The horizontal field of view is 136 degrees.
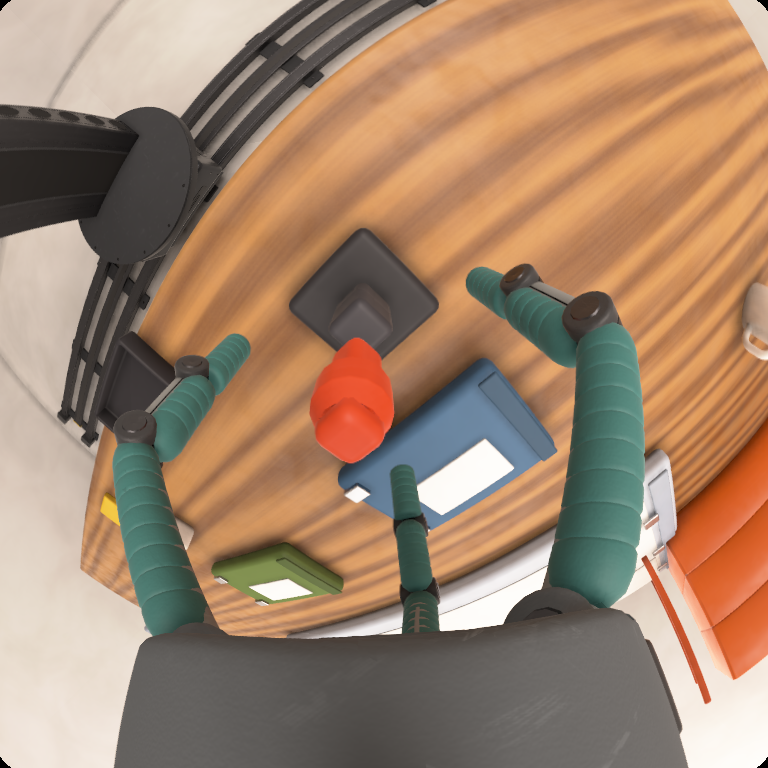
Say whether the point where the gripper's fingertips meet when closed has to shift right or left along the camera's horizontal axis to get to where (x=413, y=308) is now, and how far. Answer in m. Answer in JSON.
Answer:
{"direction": "right", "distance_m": 0.026}

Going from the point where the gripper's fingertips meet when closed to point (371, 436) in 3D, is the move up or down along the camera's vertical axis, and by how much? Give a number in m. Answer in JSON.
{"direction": "down", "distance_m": 0.019}

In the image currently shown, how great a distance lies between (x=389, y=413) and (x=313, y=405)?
0.02m

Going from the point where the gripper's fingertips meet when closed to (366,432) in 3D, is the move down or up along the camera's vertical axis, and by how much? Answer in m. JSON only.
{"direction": "down", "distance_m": 0.018}

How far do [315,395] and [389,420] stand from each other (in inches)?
0.97

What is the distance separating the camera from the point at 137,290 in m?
0.86

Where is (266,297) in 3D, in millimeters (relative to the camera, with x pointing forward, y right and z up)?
(226, -88, 65)

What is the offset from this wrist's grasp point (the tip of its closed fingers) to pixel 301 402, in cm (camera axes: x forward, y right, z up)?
(10.5, -6.5, -2.0)

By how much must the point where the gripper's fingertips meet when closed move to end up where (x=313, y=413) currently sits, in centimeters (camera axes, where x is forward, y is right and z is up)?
(-6.7, -1.6, -1.3)

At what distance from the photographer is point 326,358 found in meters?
0.25

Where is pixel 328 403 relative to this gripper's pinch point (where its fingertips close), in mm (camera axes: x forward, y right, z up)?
(-73, -10, -10)

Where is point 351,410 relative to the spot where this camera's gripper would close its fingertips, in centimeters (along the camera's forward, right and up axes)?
(-7.8, -0.3, -1.1)

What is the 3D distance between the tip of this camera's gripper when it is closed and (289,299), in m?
0.11

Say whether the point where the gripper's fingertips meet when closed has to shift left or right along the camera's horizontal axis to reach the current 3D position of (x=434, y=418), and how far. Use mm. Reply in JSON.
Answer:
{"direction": "right", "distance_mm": 46}

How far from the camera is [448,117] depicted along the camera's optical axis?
16.5 centimetres

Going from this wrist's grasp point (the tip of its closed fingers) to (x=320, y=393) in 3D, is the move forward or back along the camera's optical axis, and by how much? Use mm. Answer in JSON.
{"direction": "back", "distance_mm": 69}

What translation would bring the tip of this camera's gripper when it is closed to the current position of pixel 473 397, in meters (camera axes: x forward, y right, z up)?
(0.077, 0.075, -0.015)

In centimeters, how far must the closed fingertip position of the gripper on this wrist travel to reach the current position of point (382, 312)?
3.8

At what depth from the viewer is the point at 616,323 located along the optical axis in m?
0.06

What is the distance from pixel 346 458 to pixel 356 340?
0.06 meters
